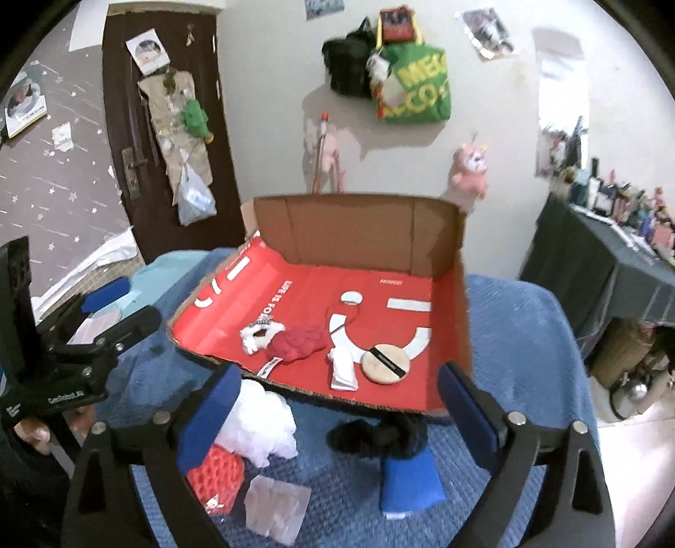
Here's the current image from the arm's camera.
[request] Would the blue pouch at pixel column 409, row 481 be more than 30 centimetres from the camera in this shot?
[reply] No
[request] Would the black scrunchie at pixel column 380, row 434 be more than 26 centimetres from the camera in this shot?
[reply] No
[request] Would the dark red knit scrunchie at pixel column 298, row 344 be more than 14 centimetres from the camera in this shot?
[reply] Yes
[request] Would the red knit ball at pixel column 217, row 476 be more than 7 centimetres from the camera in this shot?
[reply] Yes
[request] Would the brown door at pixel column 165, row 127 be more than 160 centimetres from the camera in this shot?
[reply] No
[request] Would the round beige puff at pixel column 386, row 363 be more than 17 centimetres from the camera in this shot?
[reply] Yes
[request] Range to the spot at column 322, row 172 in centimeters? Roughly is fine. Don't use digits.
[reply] One hundred nineteen centimetres
